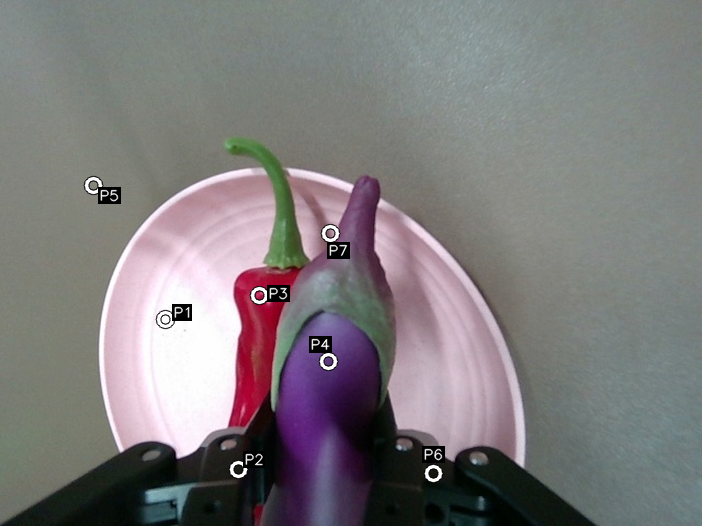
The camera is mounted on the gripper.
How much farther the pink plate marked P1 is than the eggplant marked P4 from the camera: 3.7in.
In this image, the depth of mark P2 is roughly 3.9in.
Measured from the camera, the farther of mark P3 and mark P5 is mark P5.
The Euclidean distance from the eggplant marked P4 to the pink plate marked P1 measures 5.1in.
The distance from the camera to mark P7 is 7.0in.
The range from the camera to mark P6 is 4.4in.
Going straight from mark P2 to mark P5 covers 7.9in.
